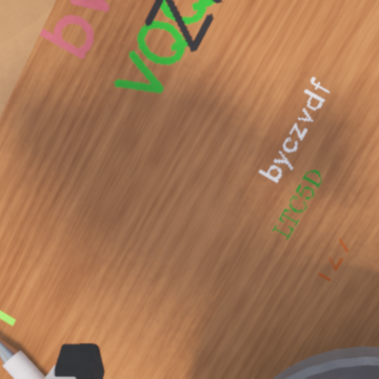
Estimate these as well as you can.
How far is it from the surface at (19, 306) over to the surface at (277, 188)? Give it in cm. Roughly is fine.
13 cm.

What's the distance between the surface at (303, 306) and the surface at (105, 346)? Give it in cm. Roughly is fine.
9 cm.

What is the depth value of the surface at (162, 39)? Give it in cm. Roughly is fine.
25 cm.

